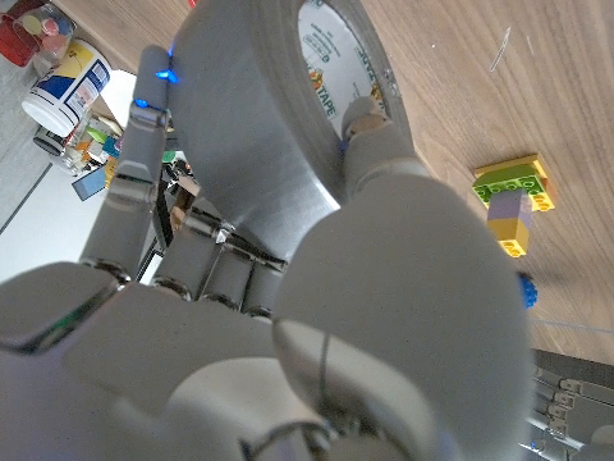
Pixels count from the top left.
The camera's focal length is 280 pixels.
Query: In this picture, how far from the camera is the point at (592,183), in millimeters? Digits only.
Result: 385
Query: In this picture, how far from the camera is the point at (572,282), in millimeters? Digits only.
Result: 570
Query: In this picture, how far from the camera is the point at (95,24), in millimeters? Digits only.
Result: 416
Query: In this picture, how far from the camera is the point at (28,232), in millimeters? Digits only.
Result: 1495
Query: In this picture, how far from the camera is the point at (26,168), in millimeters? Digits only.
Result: 1274
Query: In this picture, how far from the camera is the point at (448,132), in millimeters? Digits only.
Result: 387
